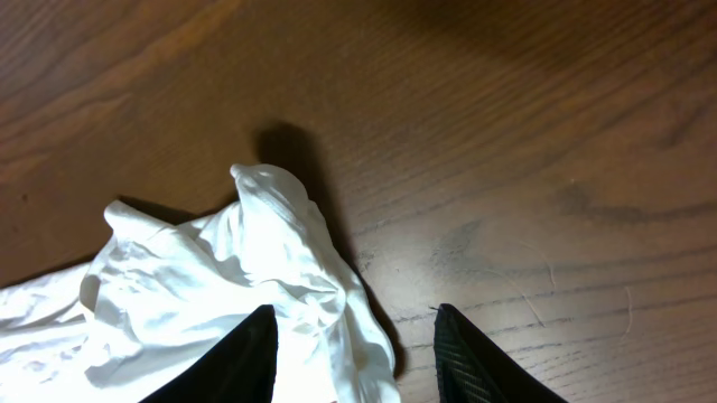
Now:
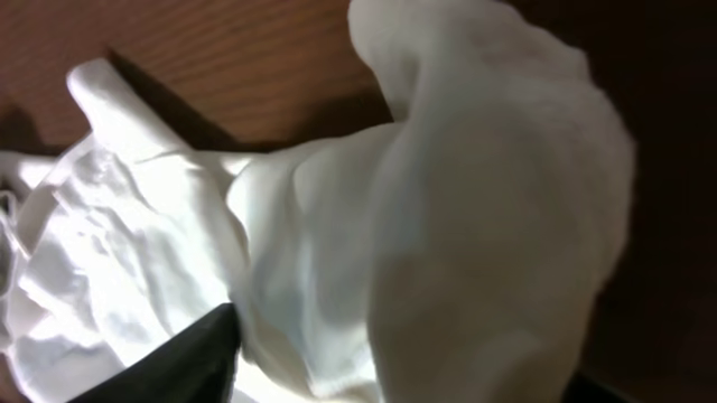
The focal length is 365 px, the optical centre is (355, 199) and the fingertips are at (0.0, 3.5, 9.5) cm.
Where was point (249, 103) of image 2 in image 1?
[196, 197]
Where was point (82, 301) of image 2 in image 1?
[127, 326]
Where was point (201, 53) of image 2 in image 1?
[168, 184]
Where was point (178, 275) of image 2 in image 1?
[180, 277]
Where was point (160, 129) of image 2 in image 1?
[156, 220]
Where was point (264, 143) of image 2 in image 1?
[207, 211]
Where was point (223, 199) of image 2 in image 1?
[196, 237]
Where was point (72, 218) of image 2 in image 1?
[114, 282]
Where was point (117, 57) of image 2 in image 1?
[123, 197]
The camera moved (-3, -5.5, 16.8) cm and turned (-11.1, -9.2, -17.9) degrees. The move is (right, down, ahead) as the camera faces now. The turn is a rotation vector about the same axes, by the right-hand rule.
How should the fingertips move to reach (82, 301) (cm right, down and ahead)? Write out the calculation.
In image 1: (127, 326)
Lens distortion: small
Corrected for the turn = (127, 326) rotated by (11.1, 9.2, 17.9) degrees = (192, 186)
Parallax in y = 186 - 301 = -115 px
Pixels from centre = 186 - 199 = -13 px
Depth = (focal length * move down - pixels from centre * move ahead) / parallax = (365 * (-5.5) - (-13) * 16.8) / (-115) = (-2007.5 - (-218.4)) / (-115) = -1789.1 / (-115) = 15.6 cm
Right of the camera = (x - centre x) * depth / focal length = (82 - 355) * 15.6 / 365 = -11.7 cm
Down from the camera = (y - centre y) * depth / focal length = (301 - 199) * 15.6 / 365 = 4.4 cm
From the fingertips = (right, down, depth) - fingertips = (-11.7, 4.4, 15.6) - (0.0, 3.5, 9.5) = (-11.7, 0.9, 6.1) cm
Would closing now pinch that exact spot? no
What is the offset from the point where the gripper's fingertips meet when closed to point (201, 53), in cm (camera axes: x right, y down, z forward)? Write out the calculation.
In image 1: (168, 184)
Lens distortion: small
Corrected for the turn = (168, 184) rotated by (11.1, 9.2, 17.9) degrees = (254, 69)
Parallax in x = 254 - 201 = 53 px
Pixels from centre = 254 - 355 = -101 px
Depth = (focal length * move right - pixels from centre * move ahead) / parallax = (365 * (-3) - (-101) * 16.8) / 53 = (-1095 - (-1696.8)) / 53 = 601.8 / 53 = 11.4 cm
Right of the camera = (x - centre x) * depth / focal length = (201 - 355) * 11.4 / 365 = -4.8 cm
Down from the camera = (y - centre y) * depth / focal length = (53 - 199) * 11.4 / 365 = -4.6 cm
From the fingertips = (right, down, depth) - fingertips = (-4.8, -4.6, 11.4) - (0.0, 3.5, 9.5) = (-4.8, -8.1, 1.9) cm
Would closing now pinch that exact spot? no
